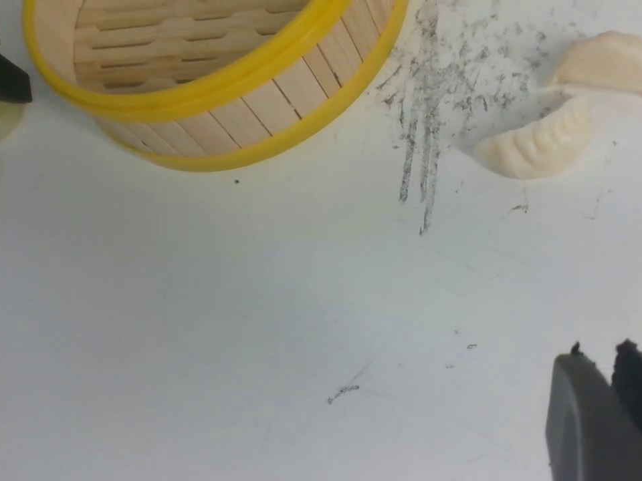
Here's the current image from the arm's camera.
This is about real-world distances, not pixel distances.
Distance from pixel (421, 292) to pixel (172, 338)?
About 0.139 metres
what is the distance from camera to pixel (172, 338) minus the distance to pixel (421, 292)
About 0.045 metres
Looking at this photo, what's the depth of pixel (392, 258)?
About 0.302 metres
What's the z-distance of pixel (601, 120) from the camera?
About 0.288 metres
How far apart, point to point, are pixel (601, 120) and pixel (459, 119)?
About 0.070 metres
